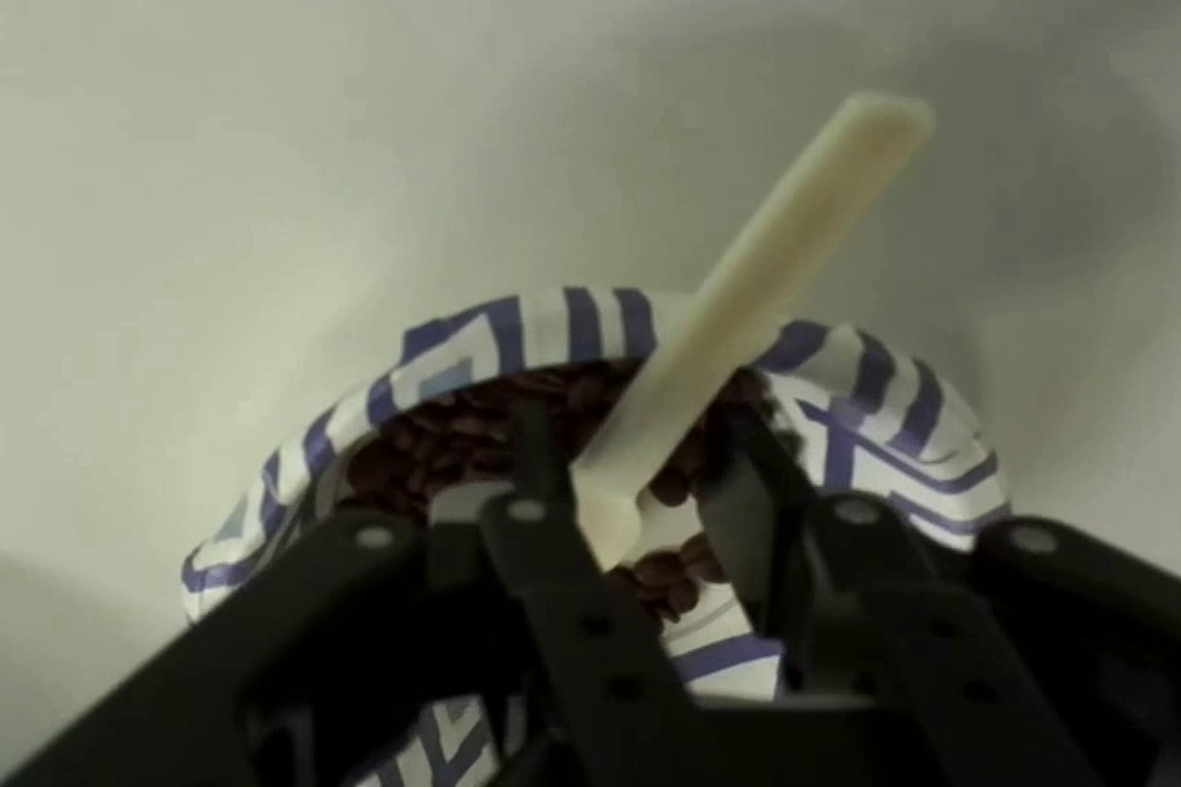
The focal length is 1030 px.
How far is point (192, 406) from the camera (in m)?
0.204
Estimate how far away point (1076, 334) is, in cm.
19.6
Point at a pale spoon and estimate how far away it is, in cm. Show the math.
Location: (758, 273)
Opposite edges: (698, 288), (769, 339)
Apparent span = √((769 − 698)² + (339 − 288)²) = 87 px
Actual span ≈ 1.3 cm
Depth = focal length × actual span ÷ apparent span = 1030 × 1.3 ÷ 87 = 15.4 cm
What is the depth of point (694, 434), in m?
0.181
